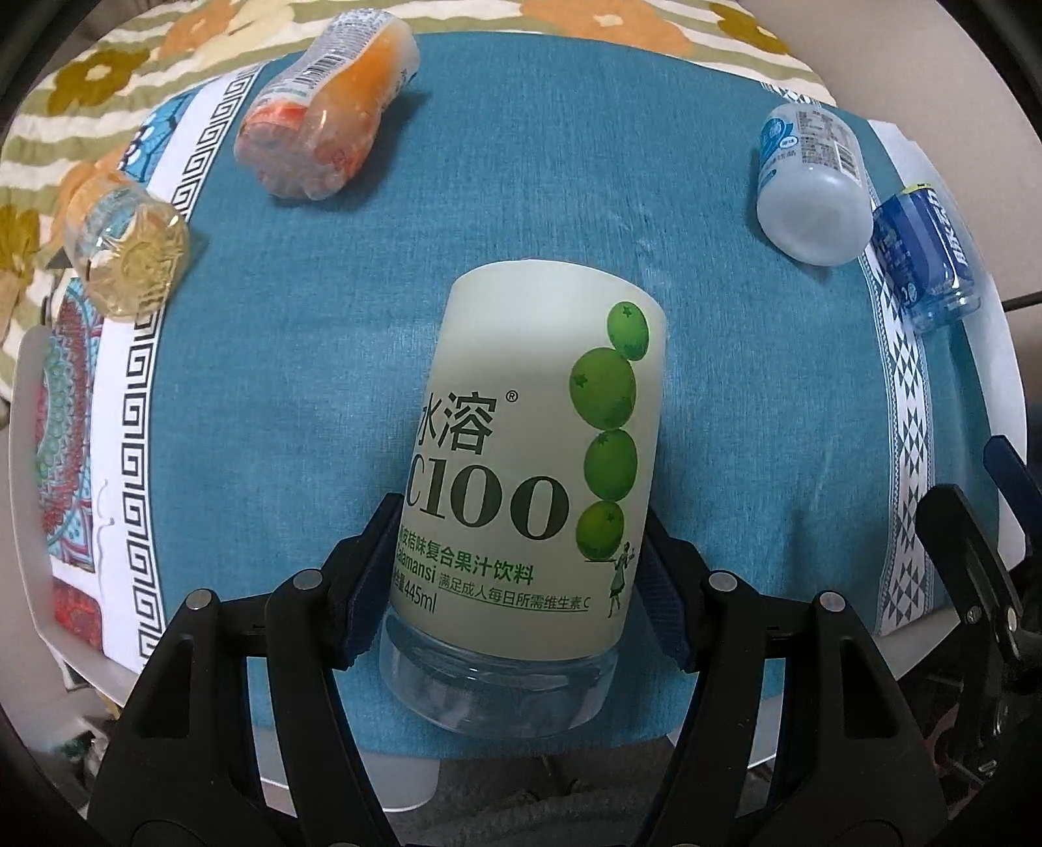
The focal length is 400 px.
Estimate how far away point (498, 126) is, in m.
0.162
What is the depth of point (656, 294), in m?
0.154
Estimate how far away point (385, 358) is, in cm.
14.3
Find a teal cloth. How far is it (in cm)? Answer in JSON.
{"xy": [294, 365], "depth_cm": 14.0}
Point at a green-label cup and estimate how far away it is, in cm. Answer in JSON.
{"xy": [531, 470], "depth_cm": 7.3}
